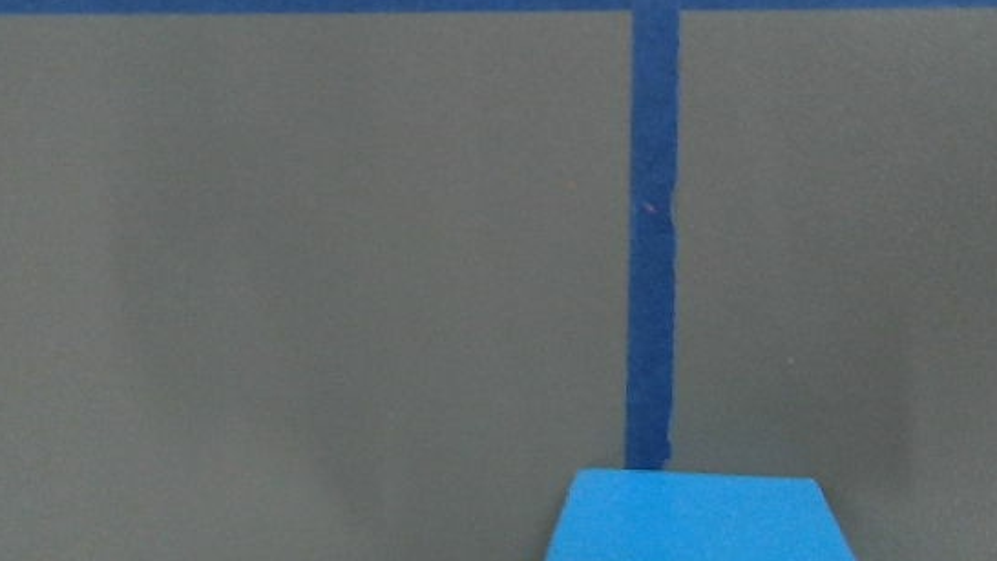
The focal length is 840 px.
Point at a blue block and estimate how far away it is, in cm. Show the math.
Position in the image: (656, 552)
Opposite edges: (548, 551), (850, 551)
Size in the image = 850 − 548 = 302 px
Physical size ≈ 5.0 cm
Depth = focal length × physical size ÷ size in the image = 840 × 5.0 ÷ 302 = 13.9 cm
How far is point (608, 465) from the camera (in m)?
0.181
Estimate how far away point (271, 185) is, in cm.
19.0
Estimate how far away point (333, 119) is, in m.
0.188
